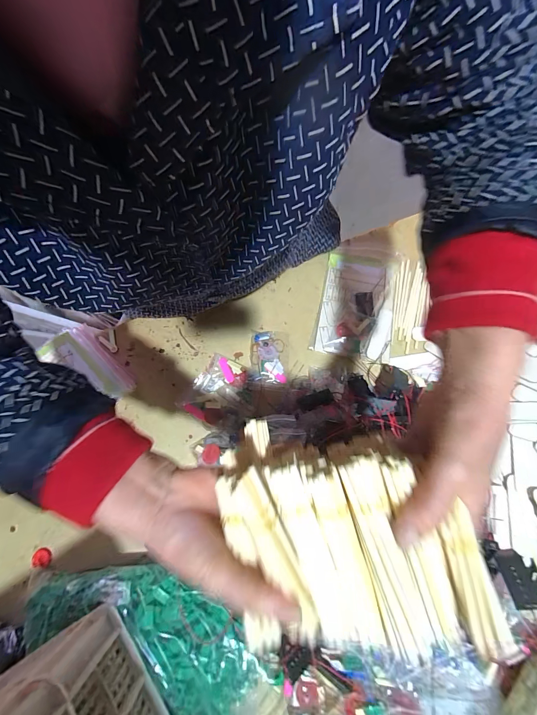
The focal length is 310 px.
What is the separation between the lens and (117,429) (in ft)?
0.80

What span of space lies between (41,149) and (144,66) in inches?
2.27

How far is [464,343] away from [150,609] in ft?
1.69

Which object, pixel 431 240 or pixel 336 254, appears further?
pixel 336 254

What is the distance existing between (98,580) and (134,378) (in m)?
0.32

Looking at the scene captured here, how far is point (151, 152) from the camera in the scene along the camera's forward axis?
151 mm

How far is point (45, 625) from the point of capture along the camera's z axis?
0.43 meters

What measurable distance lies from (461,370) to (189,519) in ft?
0.72

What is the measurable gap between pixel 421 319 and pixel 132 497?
1.890 feet

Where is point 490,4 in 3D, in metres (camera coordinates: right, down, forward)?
(0.119, -0.189, 0.165)

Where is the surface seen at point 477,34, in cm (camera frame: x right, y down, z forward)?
(11.8, -18.2, 17.4)

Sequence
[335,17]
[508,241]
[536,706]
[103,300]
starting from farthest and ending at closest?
[536,706], [103,300], [508,241], [335,17]

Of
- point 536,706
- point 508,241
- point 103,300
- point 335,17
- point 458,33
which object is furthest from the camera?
point 536,706

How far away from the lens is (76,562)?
1.638 feet

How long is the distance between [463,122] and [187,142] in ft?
0.69

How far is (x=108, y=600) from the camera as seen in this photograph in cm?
42.9

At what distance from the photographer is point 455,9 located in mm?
168

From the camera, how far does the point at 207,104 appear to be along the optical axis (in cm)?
14.0

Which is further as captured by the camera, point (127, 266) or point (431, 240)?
point (431, 240)

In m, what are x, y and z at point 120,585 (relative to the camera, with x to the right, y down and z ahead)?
(-0.213, 0.330, 0.446)

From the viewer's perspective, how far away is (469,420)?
199 mm

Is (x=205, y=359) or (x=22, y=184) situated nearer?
(x=22, y=184)

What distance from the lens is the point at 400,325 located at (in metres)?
0.60
